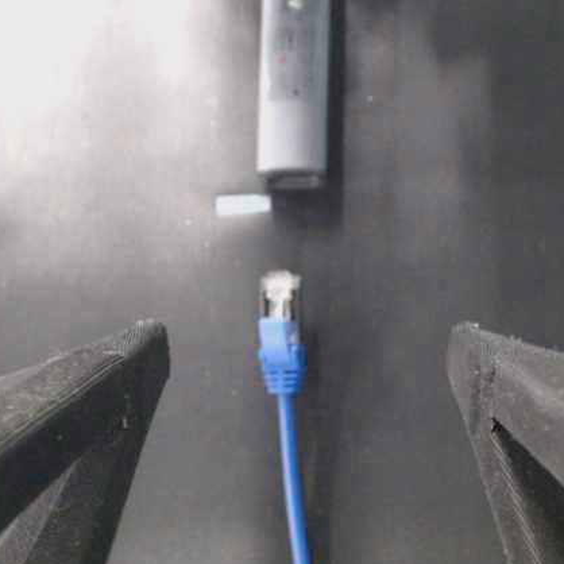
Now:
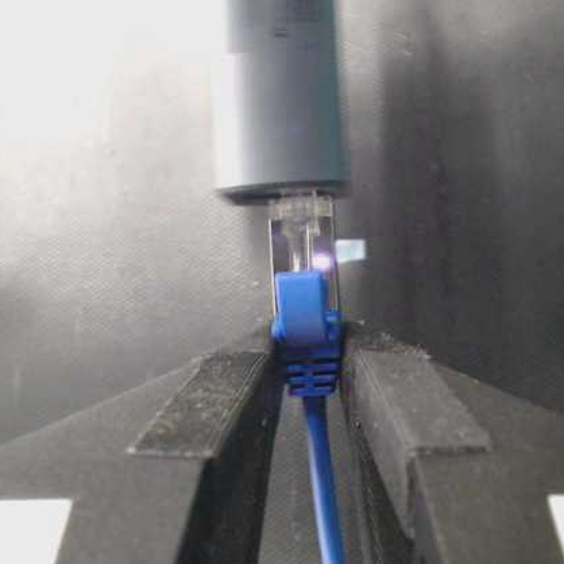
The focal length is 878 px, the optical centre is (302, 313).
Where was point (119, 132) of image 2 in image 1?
[87, 88]
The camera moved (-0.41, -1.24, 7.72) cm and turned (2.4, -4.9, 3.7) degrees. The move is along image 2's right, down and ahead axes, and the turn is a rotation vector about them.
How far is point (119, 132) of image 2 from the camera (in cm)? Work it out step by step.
In image 1: (87, 88)
Lens distortion: small
Corrected for the turn = (87, 88) rotated by (-2.4, 4.9, -3.7) degrees = (154, 142)
Disparity in x = 154 - 119 = 35 px
Pixels from centre = 154 - 302 = -148 px
Depth = (focal length · move right - pixels from centre · move ahead) / disparity = (878 · (-0.41) - (-148) · 7.72) / 35 = (-359.98 - (-1142.56)) / 35 = 782.58 / 35 = 22.4 cm
